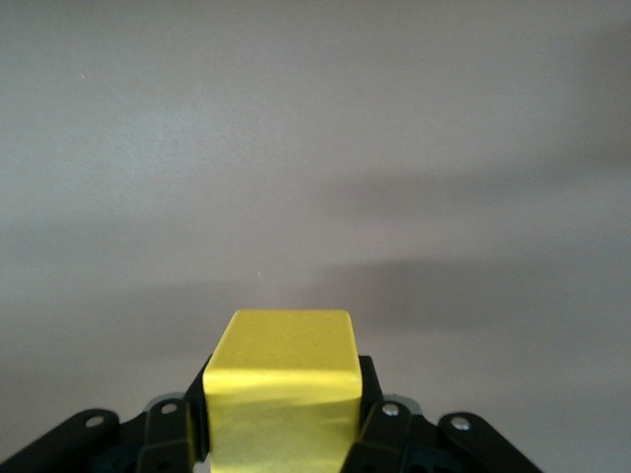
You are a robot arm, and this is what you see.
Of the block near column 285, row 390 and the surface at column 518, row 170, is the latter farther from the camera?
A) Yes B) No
A)
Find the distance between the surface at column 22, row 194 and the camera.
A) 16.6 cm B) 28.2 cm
B)
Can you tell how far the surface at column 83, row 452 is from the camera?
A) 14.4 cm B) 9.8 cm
B)
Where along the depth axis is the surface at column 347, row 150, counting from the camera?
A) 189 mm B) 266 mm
B)
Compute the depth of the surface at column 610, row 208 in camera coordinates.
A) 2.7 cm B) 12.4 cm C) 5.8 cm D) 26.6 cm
D)
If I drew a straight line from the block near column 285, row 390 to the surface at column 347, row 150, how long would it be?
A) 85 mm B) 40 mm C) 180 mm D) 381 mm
C)
